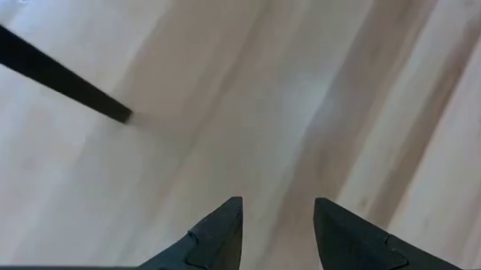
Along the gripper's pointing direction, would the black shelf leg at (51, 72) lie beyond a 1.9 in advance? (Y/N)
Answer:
N
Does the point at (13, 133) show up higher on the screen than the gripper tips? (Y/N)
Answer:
Y
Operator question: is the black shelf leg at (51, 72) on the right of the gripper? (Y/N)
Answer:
N
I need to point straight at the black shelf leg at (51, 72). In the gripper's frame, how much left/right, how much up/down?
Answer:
3.6 in left, then 2.0 in up
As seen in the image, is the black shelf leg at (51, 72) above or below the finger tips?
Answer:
above
